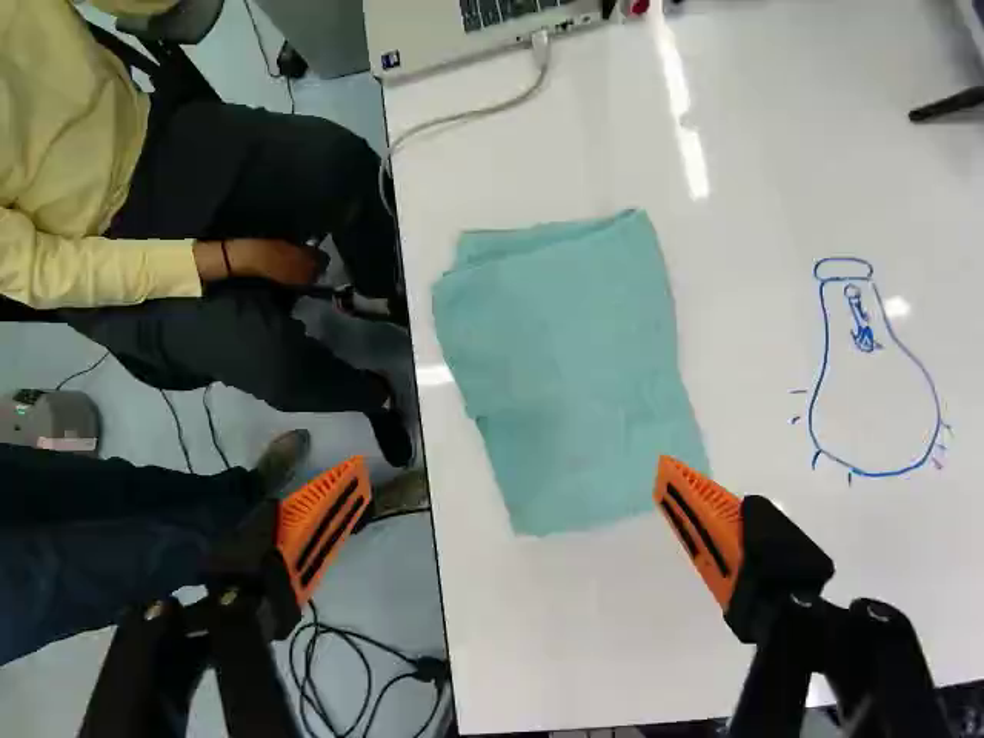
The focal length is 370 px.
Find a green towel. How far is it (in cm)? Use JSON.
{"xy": [577, 386], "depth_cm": 28.5}
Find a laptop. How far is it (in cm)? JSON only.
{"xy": [448, 34], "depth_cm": 34.2}
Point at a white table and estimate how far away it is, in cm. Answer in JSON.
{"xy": [585, 663], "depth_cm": 26.5}
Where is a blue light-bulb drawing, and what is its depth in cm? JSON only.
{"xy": [823, 392], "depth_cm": 27.3}
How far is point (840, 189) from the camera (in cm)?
29.0
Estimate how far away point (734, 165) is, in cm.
30.4
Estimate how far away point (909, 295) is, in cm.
27.3
